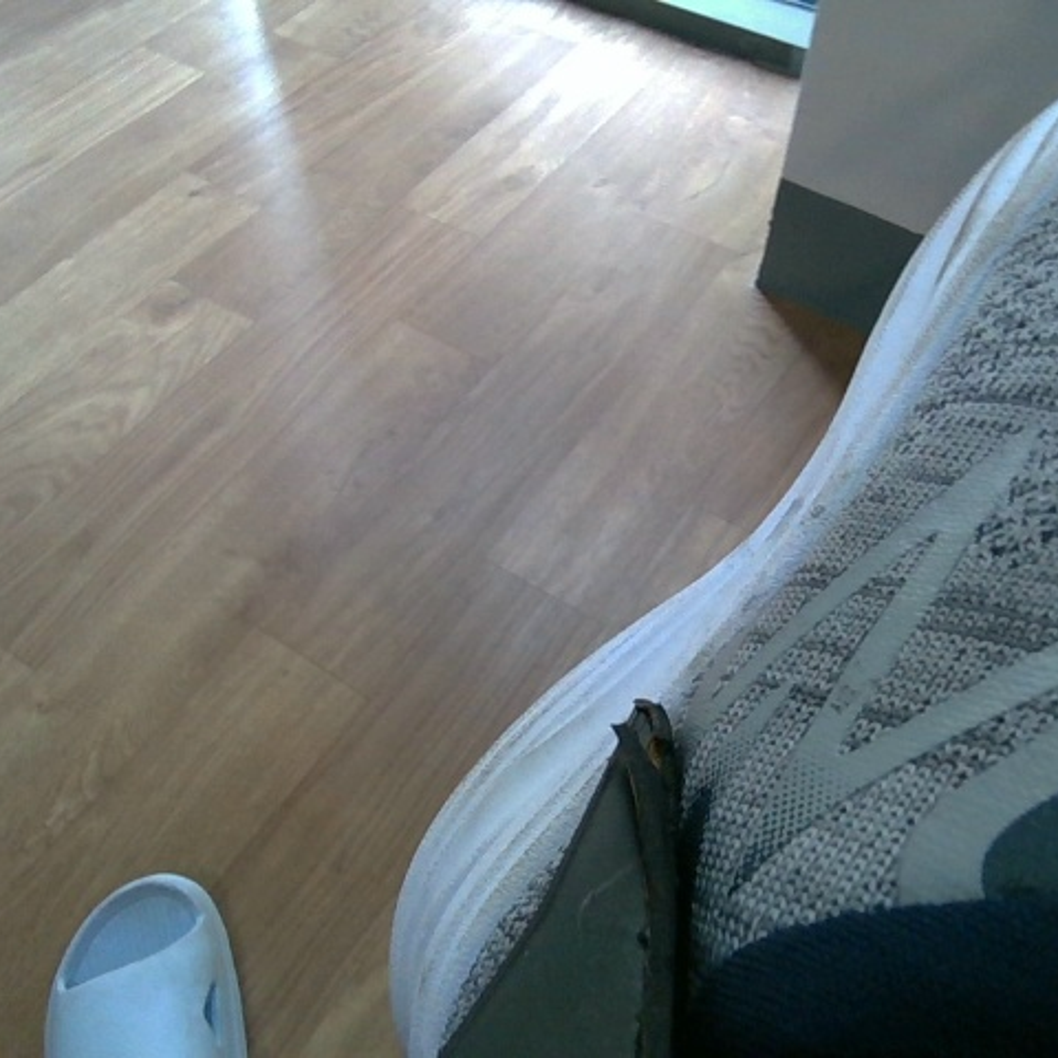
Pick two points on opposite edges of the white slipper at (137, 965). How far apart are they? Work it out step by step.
Real size ≈ 9.4 cm
Edges: (60, 965), (234, 965)
Apparent size = 234 − 60 = 174 px
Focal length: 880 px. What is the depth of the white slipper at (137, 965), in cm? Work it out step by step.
Depth = focal length × real size ÷ apparent size = 880 × 9.4 ÷ 174 = 47.5 cm
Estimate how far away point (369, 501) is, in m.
0.67
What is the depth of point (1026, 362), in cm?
10.7
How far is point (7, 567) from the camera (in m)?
0.64
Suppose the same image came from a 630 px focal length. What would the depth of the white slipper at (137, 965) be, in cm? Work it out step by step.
Depth = focal length × real size ÷ apparent size = 630 × 9.4 ÷ 174 = 34.0 cm
